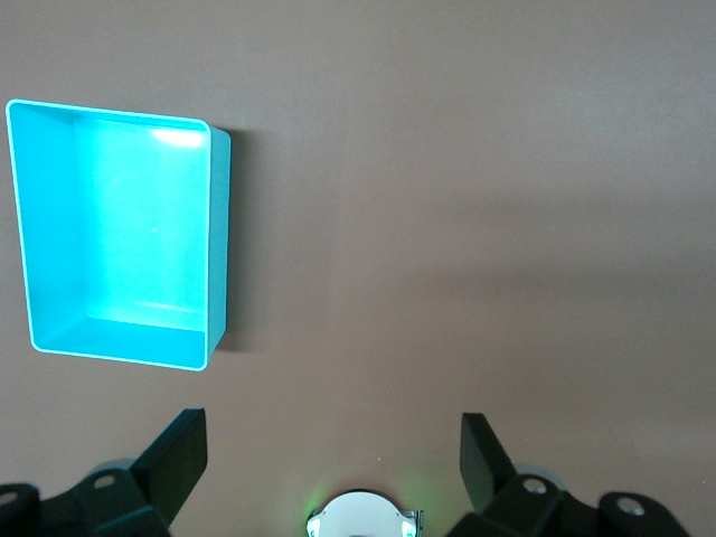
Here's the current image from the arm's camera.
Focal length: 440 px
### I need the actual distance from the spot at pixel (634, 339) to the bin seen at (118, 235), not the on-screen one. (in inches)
31.1in

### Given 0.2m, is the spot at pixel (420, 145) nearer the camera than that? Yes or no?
No

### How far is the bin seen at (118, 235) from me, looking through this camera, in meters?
0.637m

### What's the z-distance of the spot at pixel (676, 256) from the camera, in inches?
24.2in

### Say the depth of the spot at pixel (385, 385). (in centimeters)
68.6cm

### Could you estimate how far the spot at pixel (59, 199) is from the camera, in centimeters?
59.1cm

